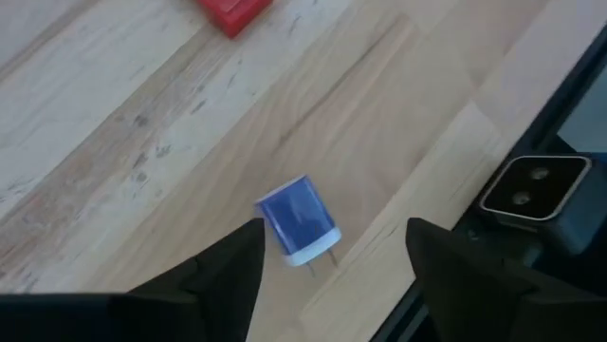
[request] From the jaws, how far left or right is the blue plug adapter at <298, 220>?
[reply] Close to 1.4cm left.
